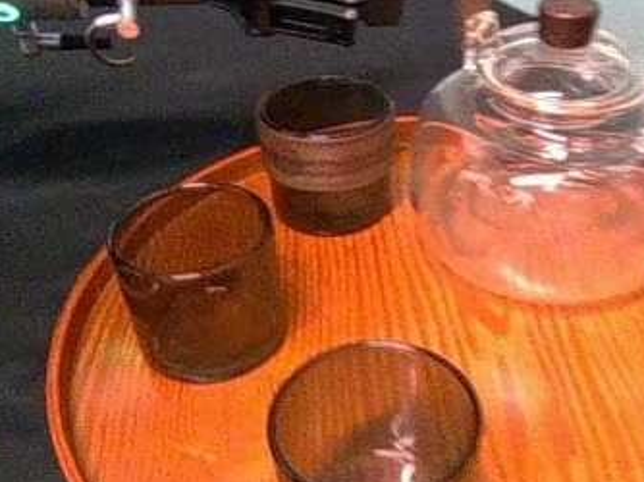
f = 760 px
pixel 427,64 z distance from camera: 0.588 m
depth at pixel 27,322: 0.376 m
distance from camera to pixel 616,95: 0.316 m
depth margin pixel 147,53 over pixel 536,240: 0.312 m
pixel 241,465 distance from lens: 0.289 m
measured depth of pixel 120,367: 0.341 m
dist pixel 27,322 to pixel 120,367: 0.064 m
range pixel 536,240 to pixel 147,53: 0.412 m
